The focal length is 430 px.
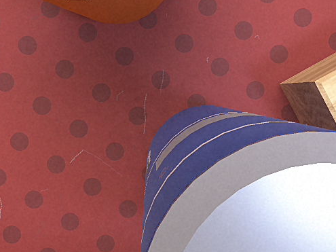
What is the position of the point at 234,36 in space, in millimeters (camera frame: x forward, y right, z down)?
(190, 30, -40)

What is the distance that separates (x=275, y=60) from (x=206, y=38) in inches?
1.30

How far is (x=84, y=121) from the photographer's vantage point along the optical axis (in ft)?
0.62

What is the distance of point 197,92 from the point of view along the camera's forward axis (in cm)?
19.2

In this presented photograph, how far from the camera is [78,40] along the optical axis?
18.8 centimetres

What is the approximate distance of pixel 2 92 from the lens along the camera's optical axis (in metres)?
0.19

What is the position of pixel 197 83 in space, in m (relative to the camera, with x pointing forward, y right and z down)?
(0.191, 0.013, -0.019)

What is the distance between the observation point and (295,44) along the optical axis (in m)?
0.19

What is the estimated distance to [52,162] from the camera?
0.19m

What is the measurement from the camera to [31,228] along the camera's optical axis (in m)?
0.19

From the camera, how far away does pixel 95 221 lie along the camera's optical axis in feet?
0.64

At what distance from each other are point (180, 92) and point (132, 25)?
0.04m
